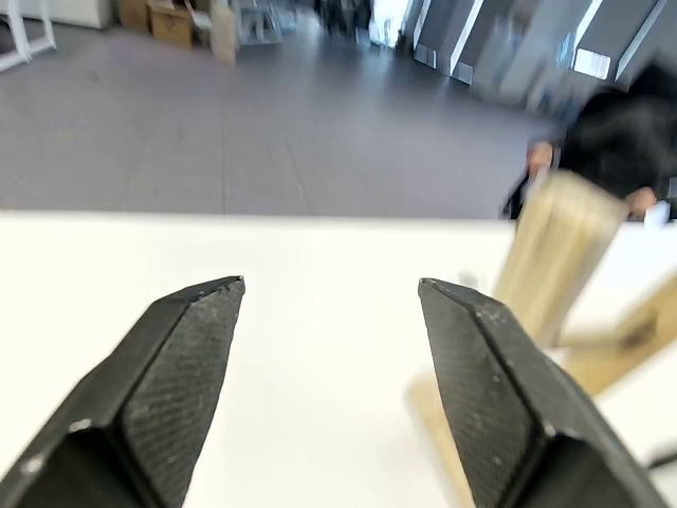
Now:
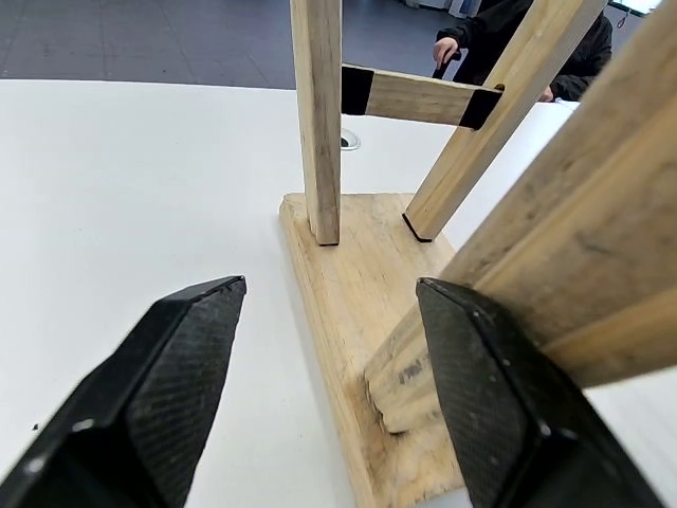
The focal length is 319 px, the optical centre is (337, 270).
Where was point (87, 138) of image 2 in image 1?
[279, 315]
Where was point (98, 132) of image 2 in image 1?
[286, 309]
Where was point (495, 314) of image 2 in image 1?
on the gripper
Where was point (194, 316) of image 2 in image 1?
on the gripper
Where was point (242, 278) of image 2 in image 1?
on the gripper
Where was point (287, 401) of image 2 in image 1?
out of view
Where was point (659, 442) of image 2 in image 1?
out of view
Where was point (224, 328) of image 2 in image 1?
on the gripper
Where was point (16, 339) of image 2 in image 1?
out of view
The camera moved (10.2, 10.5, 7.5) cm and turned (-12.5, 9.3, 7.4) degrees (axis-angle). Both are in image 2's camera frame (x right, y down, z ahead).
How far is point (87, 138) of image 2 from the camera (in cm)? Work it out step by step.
In image 1: (279, 315)
Lens distortion: small
Corrected for the turn = (279, 315) rotated by (12.5, -9.3, -7.4) degrees = (226, 256)
Shift in x = 226 - 87 = 139 px
Pixels from centre = 226 - 337 = -111 px
Depth = (focal length × move right - pixels from centre × move ahead) / shift = (319 × 10.2 - (-111) × 7.5) / 139 = (3253.8 - (-832.5)) / 139 = 4086.3 / 139 = 29.4 cm
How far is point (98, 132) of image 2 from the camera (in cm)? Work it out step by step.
In image 1: (286, 309)
Lens distortion: small
Corrected for the turn = (286, 309) rotated by (12.5, -9.3, -7.4) degrees = (233, 249)
Shift in x = 233 - 98 = 135 px
Pixels from centre = 233 - 337 = -104 px
Depth = (focal length × move right - pixels from centre × move ahead) / shift = (319 × 10.2 - (-104) × 7.5) / 135 = (3253.8 - (-780)) / 135 = 4033.8 / 135 = 29.9 cm
